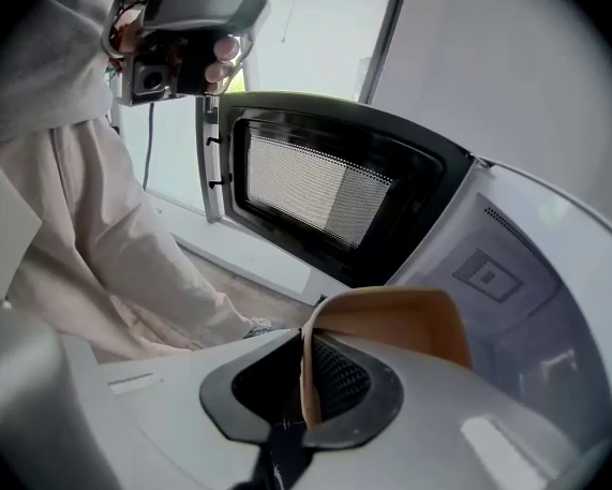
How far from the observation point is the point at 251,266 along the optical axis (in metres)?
1.07

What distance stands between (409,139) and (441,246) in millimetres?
119

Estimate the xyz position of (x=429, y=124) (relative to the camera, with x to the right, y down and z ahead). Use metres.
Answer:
(0.111, -0.110, 0.106)

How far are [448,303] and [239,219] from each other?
35.9cm

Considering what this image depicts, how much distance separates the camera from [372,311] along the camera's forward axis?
0.409 feet

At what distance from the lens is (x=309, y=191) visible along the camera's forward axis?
228 millimetres

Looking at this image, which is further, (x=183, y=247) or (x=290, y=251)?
(x=183, y=247)

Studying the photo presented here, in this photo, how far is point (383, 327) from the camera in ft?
0.41

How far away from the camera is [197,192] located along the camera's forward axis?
1.20m

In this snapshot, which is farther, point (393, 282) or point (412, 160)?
point (393, 282)

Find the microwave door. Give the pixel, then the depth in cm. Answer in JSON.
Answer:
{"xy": [325, 188], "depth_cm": 21.3}

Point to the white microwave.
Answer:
(528, 291)

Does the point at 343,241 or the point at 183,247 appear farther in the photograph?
the point at 183,247

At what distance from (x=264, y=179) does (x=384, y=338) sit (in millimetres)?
272

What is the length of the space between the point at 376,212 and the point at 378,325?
0.427ft

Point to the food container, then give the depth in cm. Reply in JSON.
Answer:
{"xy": [388, 322], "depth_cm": 12.7}

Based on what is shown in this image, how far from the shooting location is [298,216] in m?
0.26

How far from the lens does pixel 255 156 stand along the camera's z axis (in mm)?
237

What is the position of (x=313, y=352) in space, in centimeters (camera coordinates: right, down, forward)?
(0.5, 7.1, 9.5)

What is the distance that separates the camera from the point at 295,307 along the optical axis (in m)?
0.99
